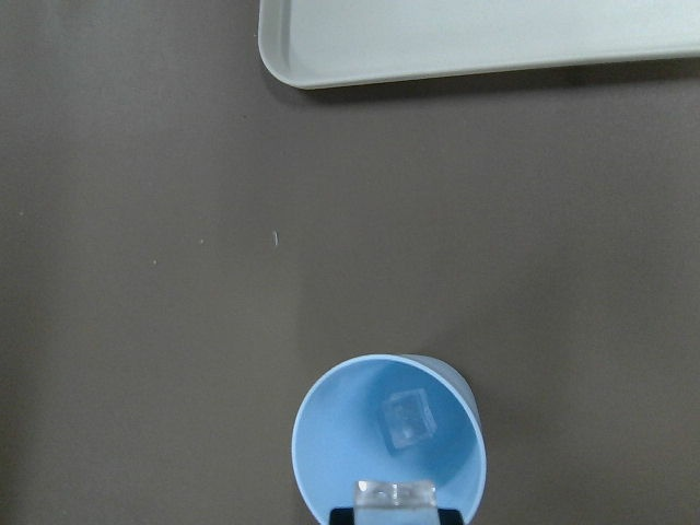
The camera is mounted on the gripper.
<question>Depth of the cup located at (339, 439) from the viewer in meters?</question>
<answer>0.233</answer>
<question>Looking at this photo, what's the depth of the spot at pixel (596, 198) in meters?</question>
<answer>0.250</answer>
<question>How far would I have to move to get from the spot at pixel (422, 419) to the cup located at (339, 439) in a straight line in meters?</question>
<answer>0.051</answer>
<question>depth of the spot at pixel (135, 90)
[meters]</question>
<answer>0.349</answer>
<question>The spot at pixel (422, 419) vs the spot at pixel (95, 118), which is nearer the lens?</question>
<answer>spot at pixel (422, 419)</answer>
